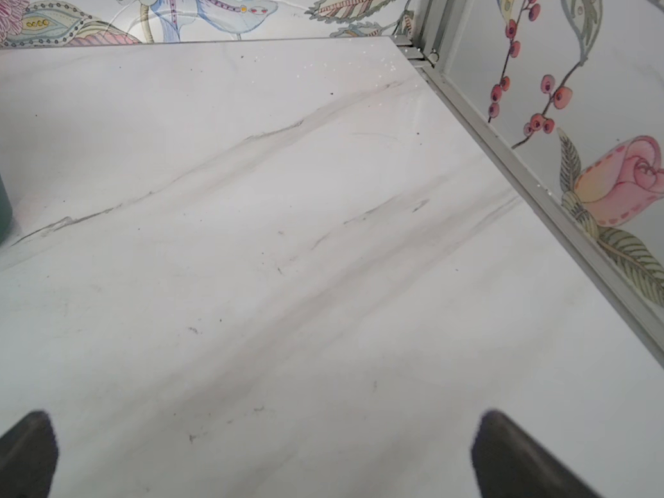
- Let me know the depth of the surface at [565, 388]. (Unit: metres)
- approx. 0.222 m
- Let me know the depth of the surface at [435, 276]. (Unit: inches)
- approx. 9.8 in
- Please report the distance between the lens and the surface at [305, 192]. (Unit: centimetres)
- approx. 27.6 cm
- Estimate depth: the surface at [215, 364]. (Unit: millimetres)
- approx. 196 mm
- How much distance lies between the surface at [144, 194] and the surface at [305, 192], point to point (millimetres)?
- approx. 102 mm
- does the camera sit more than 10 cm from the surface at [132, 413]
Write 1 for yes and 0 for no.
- 1
